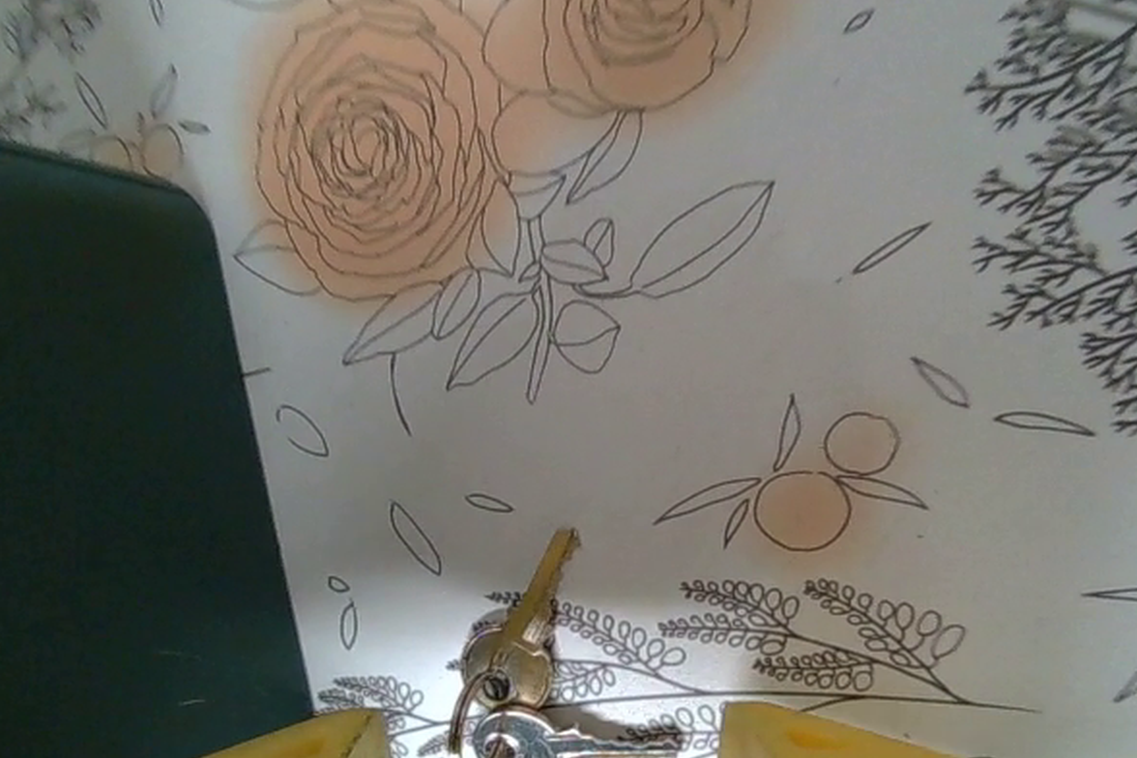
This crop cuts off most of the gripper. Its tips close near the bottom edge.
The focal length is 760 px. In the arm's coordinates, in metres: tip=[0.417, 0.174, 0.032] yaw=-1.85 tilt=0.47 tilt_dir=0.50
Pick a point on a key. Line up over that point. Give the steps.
Key: at (524, 627)
Spot straight below the gripper: (591, 686)
Offset right in the picture ≈ -0.010 m
Offset up in the picture ≈ 0.009 m
Picture right, in the arm's axes = (cos(yaw), sin(yaw)) = (cos(-1.85), sin(-1.85)) = (-0.276, -0.961)
Picture up, in the arm's axes = (-sin(yaw), cos(yaw)) = (0.961, -0.276)
Move = offset right * picture right + offset up * picture up = -0.010 * (-0.276, -0.961) + 0.009 * (0.961, -0.276) = (0.011, 0.007) m
Goal = tip + move = (0.417, 0.174) + (0.011, 0.007) = (0.428, 0.181) m
Length of the move = sqrt(0.011^2 + 0.007^2) = 0.013 m
Lined up to begin with (within 0.02 m)? 0.013 < 0.02, so yes
